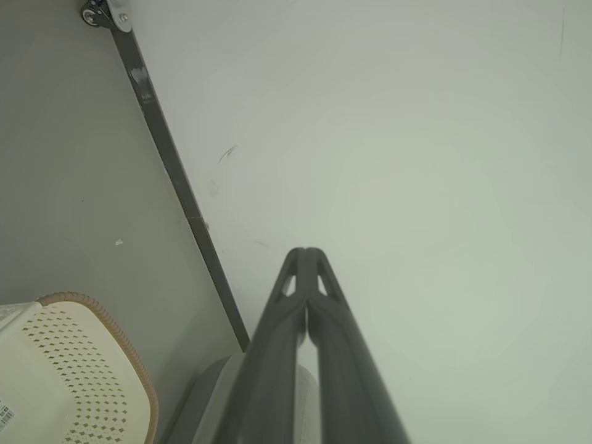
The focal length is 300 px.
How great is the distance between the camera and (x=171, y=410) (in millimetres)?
706

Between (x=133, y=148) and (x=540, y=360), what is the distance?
1.161 meters

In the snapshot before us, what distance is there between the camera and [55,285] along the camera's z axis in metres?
0.493

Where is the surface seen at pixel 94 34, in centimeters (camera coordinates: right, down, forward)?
(-40.9, -38.0, 60.0)

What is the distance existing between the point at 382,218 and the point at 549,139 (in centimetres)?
33.3

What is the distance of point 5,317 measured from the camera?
0.287m

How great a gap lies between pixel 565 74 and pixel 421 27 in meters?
0.236

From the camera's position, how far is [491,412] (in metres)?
0.910

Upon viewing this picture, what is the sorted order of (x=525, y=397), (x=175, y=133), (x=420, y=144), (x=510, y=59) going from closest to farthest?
(x=510, y=59), (x=420, y=144), (x=175, y=133), (x=525, y=397)

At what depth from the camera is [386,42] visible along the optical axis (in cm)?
49.9

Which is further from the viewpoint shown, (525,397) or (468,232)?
(525,397)

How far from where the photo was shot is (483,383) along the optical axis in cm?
85.1

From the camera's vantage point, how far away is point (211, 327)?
0.942 metres

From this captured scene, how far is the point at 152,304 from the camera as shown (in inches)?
27.92

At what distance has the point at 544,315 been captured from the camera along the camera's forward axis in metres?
0.686

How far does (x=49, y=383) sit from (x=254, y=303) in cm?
57.2

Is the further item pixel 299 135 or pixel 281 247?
pixel 281 247

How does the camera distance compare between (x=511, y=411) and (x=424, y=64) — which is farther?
(x=511, y=411)

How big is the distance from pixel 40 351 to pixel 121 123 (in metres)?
0.465

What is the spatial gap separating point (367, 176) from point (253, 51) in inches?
13.49

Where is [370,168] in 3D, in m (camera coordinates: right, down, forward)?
(0.159, -0.113, 0.630)

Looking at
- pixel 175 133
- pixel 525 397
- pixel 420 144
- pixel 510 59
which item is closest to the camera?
pixel 510 59

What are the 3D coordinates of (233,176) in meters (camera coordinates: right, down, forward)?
(-0.152, -0.113, 0.744)
